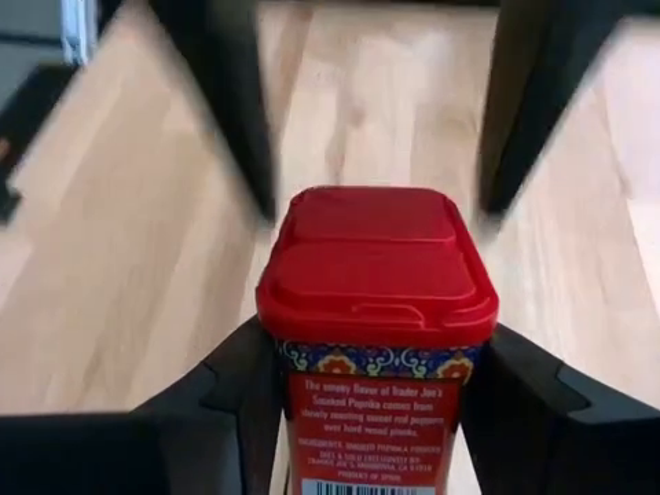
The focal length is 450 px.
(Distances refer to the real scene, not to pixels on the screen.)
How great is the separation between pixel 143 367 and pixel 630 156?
34.6 cm

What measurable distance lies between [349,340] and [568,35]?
2.95 inches

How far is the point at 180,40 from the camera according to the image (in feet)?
0.304

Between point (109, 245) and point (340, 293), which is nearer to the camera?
point (340, 293)

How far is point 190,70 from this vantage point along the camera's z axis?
97 millimetres

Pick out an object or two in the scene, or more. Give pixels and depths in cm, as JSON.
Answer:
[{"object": "red spice tin", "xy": [374, 275], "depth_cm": 8.8}]

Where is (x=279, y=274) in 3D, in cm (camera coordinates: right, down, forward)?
(-1.0, 0.5, 8.8)

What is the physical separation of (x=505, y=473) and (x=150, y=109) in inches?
13.86

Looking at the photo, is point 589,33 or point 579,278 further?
point 579,278

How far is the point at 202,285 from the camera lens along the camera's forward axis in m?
0.263

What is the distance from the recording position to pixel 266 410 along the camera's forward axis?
0.077 meters

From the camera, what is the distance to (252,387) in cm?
6.8

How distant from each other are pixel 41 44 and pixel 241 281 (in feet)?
7.140

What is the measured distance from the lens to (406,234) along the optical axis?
100 mm

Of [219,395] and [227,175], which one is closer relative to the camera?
[219,395]

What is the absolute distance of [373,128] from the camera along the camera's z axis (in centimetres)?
33.1

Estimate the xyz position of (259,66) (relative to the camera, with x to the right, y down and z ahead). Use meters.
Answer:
(-0.017, -0.043, 0.107)

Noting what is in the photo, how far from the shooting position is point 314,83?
36.0 centimetres
